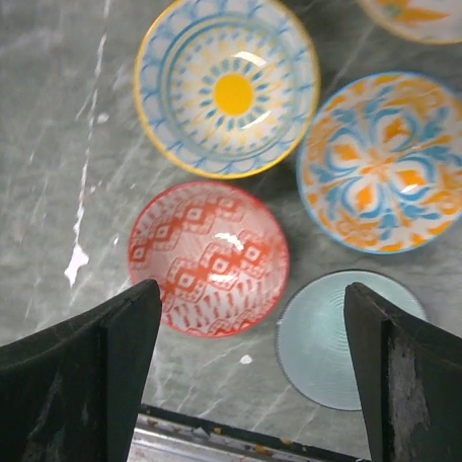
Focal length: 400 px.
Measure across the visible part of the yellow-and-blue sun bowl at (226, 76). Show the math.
Physical span ≈ 12.4 cm
Opposite edges: (134, 89), (318, 89)
Span in the image = 318 - 134 = 184 px
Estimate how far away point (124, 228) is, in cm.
34.8
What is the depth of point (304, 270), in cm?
34.5
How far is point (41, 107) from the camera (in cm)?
33.1
